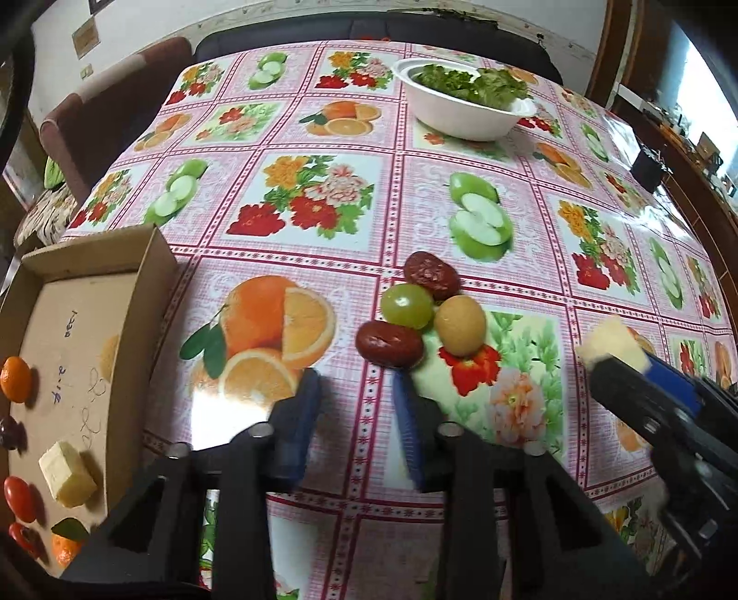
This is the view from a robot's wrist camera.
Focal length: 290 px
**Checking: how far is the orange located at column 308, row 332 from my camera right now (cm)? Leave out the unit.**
14.0

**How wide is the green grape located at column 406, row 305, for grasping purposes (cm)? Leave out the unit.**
2.5

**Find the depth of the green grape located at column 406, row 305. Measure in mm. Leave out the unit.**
129

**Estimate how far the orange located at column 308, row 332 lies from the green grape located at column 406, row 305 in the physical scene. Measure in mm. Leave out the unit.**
50

